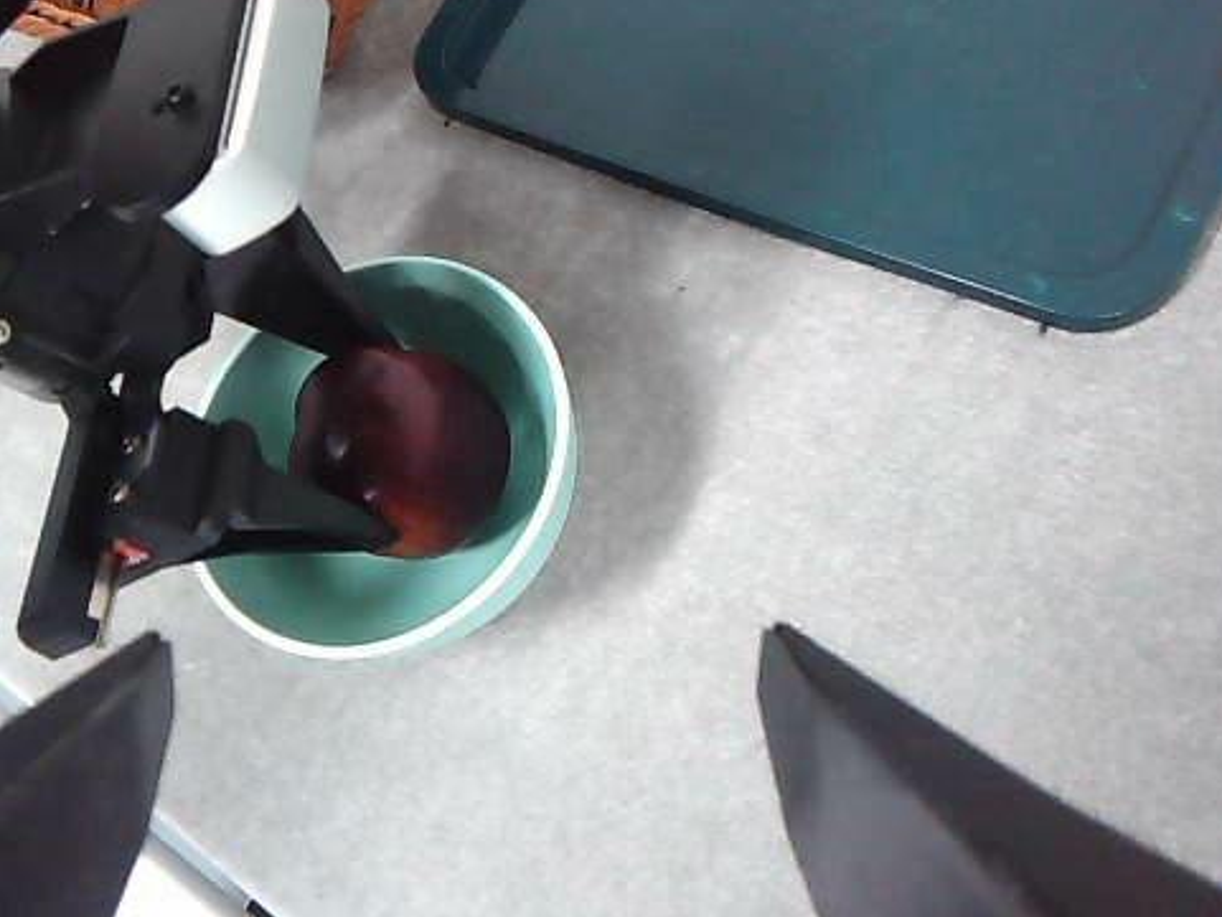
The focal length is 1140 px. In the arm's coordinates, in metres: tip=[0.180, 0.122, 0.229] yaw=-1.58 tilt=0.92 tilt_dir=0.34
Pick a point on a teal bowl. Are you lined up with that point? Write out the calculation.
Teal bowl: at (334, 608)
Going straight down, the gripper lands at: (789, 856)
Offset right in the picture: about -0.114 m
Offset up in the picture: about 0.065 m
Picture right, in the arm's axes = (cos(yaw), sin(yaw)) = (cos(-1.58), sin(-1.58)) = (-0.009, -1.000)
Picture up, in the arm's axes = (-sin(yaw), cos(yaw)) = (1.000, -0.009)
Move = offset right * picture right + offset up * picture up = -0.114 * (-0.009, -1.000) + 0.065 * (1.000, -0.009) = (0.066, 0.113) m
Target = tip + move = (0.180, 0.122) + (0.066, 0.113) = (0.246, 0.235) m
Length of the move = sqrt(0.066^2 + 0.113^2) = 0.131 m
Lined up (within 0.02 m)? 0.131 >= 0.02, so no
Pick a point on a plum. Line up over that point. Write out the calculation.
Plum: at (402, 433)
Going straight down, the gripper lands at: (789, 856)
Offset right in the picture: about -0.075 m
Offset up in the picture: about 0.097 m
Picture right, in the arm's axes = (cos(yaw), sin(yaw)) = (cos(-1.58), sin(-1.58)) = (-0.009, -1.000)
Picture up, in the arm's axes = (-sin(yaw), cos(yaw)) = (1.000, -0.009)
Move = offset right * picture right + offset up * picture up = -0.075 * (-0.009, -1.000) + 0.097 * (1.000, -0.009) = (0.098, 0.074) m
Target = tip + move = (0.180, 0.122) + (0.098, 0.074) = (0.278, 0.196) m
Length of the move = sqrt(0.098^2 + 0.074^2) = 0.123 m
Lined up already (within 0.02 m)? 0.123 >= 0.02, so no
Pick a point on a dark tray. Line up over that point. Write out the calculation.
Dark tray: at (920, 39)
Going straight down, the gripper lands at: (789, 856)
Offset right in the picture: about 0.071 m
Offset up in the picture: about 0.238 m
Picture right, in the arm's axes = (cos(yaw), sin(yaw)) = (cos(-1.58), sin(-1.58)) = (-0.009, -1.000)
Picture up, in the arm's axes = (-sin(yaw), cos(yaw)) = (1.000, -0.009)
Move = offset right * picture right + offset up * picture up = 0.071 * (-0.009, -1.000) + 0.238 * (1.000, -0.009) = (0.237, -0.073) m
Target = tip + move = (0.180, 0.122) + (0.237, -0.073) = (0.417, 0.049) m
Length of the move = sqrt(0.237^2 + (-0.073)^2) = 0.248 m
Lined up already (within 0.02 m)? 0.248 >= 0.02, so no
